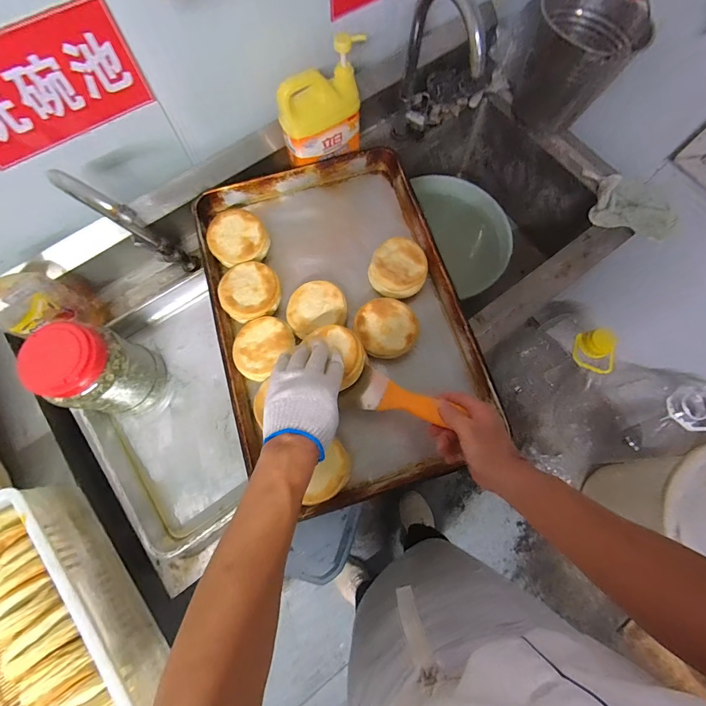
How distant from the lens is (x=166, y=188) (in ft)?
2.226

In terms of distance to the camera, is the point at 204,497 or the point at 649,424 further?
the point at 649,424

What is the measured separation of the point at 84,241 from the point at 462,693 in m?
1.010

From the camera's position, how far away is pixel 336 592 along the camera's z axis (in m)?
1.281

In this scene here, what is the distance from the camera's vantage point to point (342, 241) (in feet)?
2.332

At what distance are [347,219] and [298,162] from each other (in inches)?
5.79

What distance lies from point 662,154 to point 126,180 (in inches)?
48.72

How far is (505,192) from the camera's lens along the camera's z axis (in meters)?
1.001

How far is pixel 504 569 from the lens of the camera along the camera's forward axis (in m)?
1.304

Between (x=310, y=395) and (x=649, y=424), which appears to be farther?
(x=649, y=424)

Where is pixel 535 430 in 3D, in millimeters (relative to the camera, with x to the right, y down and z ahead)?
(720, 305, 1402)

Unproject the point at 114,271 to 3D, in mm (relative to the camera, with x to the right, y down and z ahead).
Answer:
(-542, -185, 807)

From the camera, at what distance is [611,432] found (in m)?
1.320

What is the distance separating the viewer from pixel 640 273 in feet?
3.355

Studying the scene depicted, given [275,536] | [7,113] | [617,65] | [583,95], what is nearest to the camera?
[275,536]

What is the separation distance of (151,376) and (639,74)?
4.097ft

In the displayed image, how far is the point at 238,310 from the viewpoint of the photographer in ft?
1.992

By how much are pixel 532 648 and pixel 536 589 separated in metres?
1.279

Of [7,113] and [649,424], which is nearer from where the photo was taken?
[7,113]

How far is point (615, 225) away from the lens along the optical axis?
0.745m

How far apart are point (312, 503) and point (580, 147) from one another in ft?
3.082

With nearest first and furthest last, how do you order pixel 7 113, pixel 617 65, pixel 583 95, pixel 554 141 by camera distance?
pixel 7 113 < pixel 617 65 < pixel 583 95 < pixel 554 141

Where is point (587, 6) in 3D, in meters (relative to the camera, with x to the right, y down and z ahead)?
(0.485, -0.714, 0.733)
